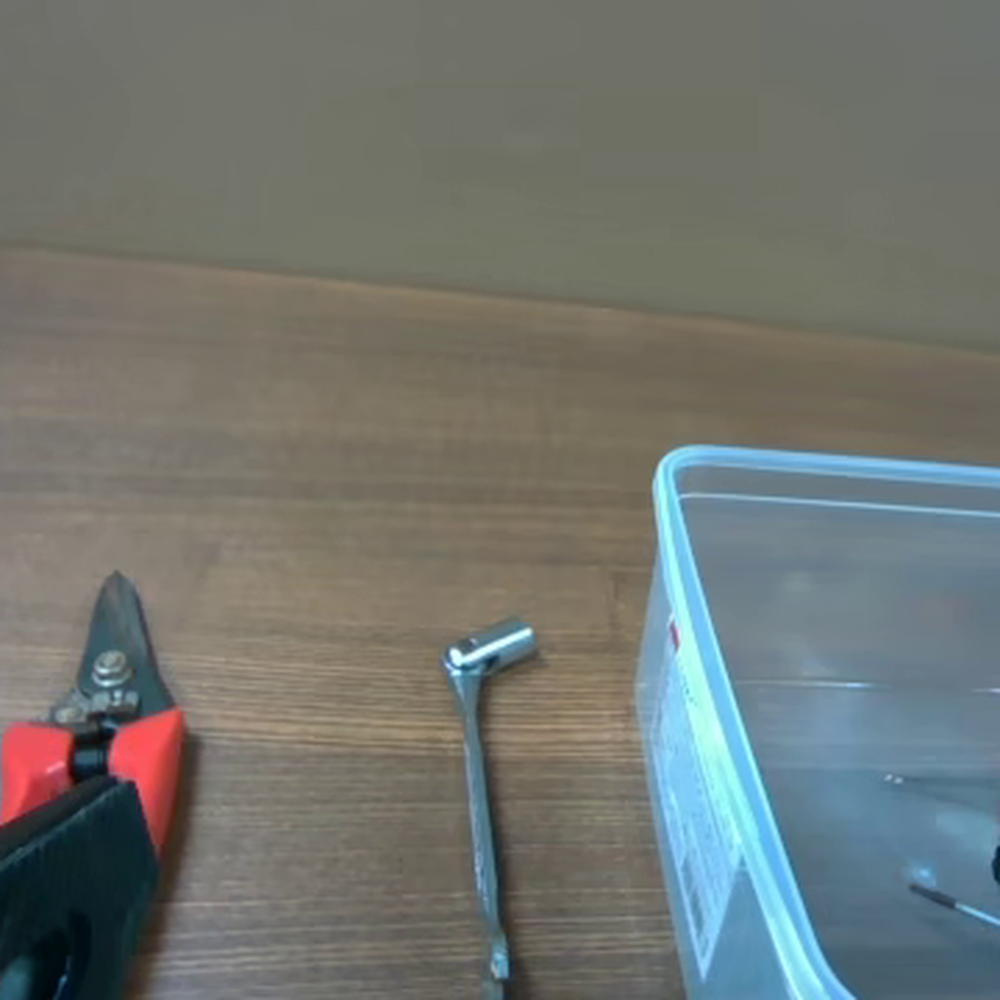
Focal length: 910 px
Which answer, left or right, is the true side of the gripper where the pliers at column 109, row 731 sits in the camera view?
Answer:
left
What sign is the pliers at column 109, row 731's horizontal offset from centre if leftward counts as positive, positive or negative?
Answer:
positive
